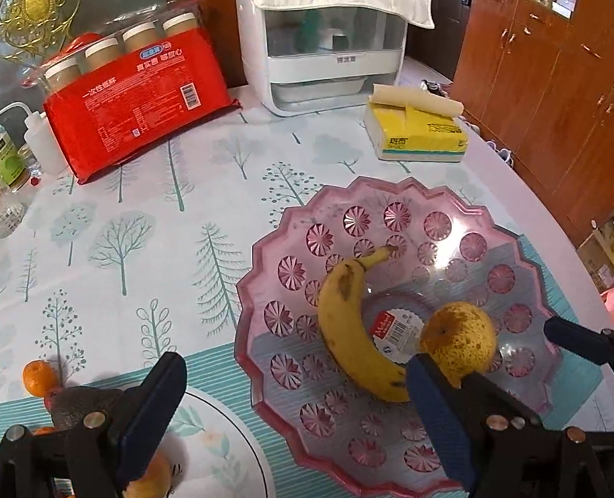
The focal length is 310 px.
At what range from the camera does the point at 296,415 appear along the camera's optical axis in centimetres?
18.2

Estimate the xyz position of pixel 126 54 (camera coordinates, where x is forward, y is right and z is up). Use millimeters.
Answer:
(339, -259, 296)

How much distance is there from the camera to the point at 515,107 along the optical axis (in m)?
1.43

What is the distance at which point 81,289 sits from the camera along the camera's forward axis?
0.30 metres

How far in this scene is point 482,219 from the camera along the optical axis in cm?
27.9

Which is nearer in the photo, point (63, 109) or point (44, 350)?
point (44, 350)

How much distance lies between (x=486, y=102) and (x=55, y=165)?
2188mm

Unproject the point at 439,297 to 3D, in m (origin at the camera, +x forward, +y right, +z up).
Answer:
(0.293, 0.134, -0.047)

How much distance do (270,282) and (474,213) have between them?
212 mm

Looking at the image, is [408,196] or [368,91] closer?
[408,196]

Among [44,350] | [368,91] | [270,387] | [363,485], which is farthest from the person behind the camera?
[368,91]

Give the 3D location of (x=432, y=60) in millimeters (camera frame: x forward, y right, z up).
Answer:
(2455, 1230, 1860)

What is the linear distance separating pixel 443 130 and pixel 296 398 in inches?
15.41

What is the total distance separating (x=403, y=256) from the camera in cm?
30.6

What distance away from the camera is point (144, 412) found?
7.4cm

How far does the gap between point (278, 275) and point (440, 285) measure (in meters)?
0.17

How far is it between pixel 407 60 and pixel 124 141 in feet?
10.04

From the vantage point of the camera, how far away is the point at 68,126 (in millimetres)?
333

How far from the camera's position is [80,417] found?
174mm

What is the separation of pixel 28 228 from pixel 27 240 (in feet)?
0.10

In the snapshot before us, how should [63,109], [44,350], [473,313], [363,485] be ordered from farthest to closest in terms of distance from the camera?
1. [63,109]
2. [44,350]
3. [473,313]
4. [363,485]

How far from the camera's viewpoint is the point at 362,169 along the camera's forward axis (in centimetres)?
41.1

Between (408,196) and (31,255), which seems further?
(31,255)
